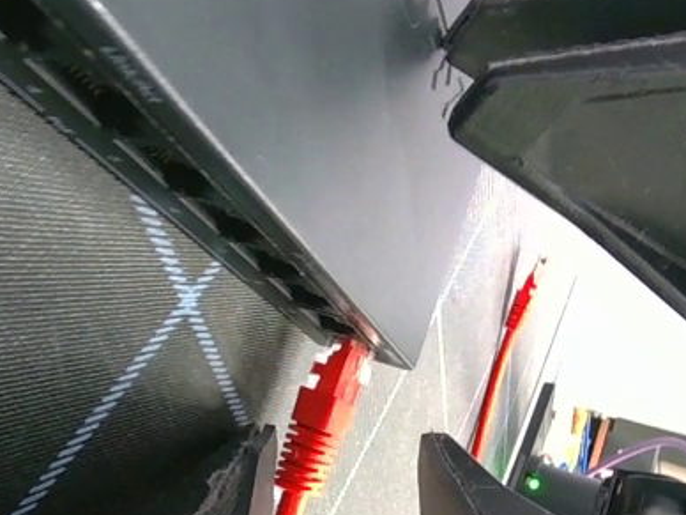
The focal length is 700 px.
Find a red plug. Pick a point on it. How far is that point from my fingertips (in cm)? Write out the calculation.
Where the fingertips would meet: pixel (339, 430), depth ≈ 14.9 cm
Red plug: pixel (327, 395), depth ≈ 14.9 cm
Forward = object depth − fingertip depth = 14.9 − 14.9 = 0.0 cm
Right of the fingertips ≈ -0.3 cm
Down from the fingertips ≈ -0.7 cm
Distance = √(forward² + right² + down²) = √(0.0² + (-0.3)² + (-0.7)²) = 0.8 cm
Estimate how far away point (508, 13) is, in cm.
12.1
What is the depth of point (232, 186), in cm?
8.1
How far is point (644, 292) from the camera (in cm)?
74.6
